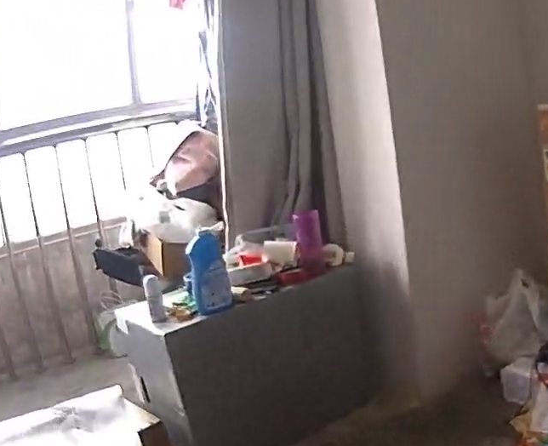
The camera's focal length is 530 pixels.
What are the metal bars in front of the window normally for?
Preventing falls
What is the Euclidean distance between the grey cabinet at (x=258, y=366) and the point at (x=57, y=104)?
Looks like 186 centimeters.
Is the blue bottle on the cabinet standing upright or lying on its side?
Standing upright
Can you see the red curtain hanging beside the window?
The curtain hanging beside the window is grey, not red.
